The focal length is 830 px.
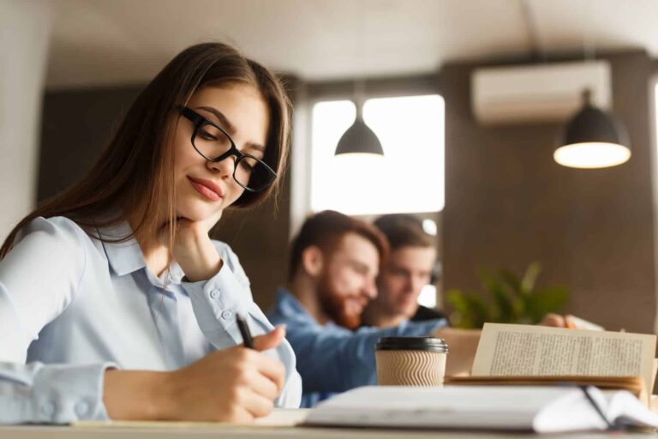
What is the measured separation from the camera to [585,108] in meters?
4.71

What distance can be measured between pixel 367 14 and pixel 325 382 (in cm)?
365

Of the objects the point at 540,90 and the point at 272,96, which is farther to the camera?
the point at 540,90

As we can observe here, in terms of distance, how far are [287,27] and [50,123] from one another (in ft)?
8.53

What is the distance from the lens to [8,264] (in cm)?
112

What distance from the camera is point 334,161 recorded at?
4.91 metres

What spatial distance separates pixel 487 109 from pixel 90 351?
5285mm

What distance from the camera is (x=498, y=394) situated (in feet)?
2.36

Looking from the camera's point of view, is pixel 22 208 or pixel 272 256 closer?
pixel 22 208

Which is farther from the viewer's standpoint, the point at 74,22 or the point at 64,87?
the point at 64,87

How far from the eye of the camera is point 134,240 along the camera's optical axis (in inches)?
55.9

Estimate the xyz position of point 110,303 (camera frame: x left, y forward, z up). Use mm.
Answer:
(355, 1350, -137)

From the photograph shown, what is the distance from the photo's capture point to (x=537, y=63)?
6.44 metres

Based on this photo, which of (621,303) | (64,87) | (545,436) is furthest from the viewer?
(64,87)

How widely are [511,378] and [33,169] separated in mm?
5032

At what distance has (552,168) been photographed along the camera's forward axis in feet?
20.5

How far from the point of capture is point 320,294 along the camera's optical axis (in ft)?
11.7

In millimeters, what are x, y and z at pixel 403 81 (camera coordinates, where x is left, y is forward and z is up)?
(-615, 6812, 1136)

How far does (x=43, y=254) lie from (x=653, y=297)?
547 cm

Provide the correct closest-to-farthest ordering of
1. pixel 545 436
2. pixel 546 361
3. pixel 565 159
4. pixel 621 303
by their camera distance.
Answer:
1. pixel 545 436
2. pixel 546 361
3. pixel 565 159
4. pixel 621 303

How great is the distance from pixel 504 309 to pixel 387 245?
1733 millimetres

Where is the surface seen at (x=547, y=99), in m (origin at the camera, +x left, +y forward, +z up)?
(-1.61, 6.14, 0.89)

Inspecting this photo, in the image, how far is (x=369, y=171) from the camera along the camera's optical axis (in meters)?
6.69
